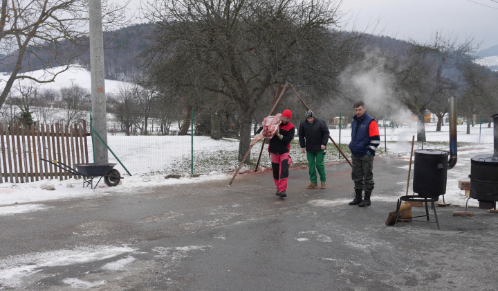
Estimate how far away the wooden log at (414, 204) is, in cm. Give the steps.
Endpoints: (404, 202), (423, 204)
Physical size: about 36.8 cm
Apparent size = sqrt((423 - 404)^2 + (204 - 202)^2) = 19 px
Focal length: about 380 px
Depth = focal length * physical size / apparent size = 380 * 36.8 / 19 = 736.0 cm
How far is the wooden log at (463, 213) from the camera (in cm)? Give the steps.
Endpoints: (452, 214), (473, 214)
Physical size: about 36.5 cm
Apparent size = 473 - 452 = 21 px
Depth = focal length * physical size / apparent size = 380 * 36.5 / 21 = 660.5 cm
